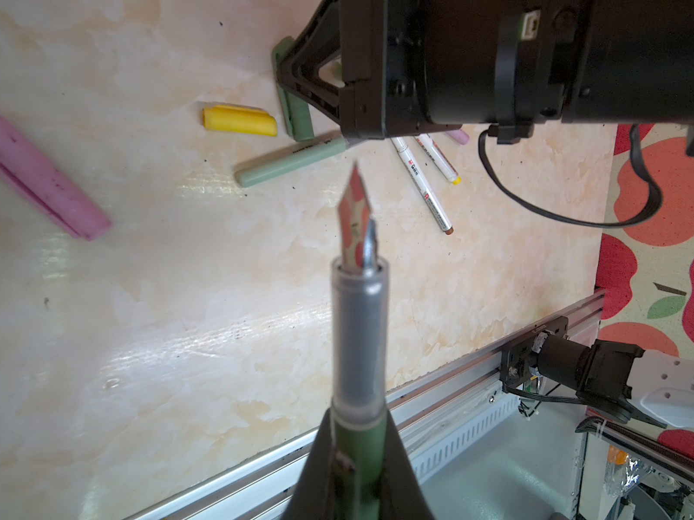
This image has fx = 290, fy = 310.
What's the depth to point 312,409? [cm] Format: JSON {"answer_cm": 24.7}
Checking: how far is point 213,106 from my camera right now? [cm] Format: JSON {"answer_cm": 17.4}
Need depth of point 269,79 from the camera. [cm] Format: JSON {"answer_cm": 18.9}
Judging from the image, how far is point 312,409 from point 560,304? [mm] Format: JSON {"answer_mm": 481}
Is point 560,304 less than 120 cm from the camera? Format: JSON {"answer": true}
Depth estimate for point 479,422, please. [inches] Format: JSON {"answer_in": 15.7}
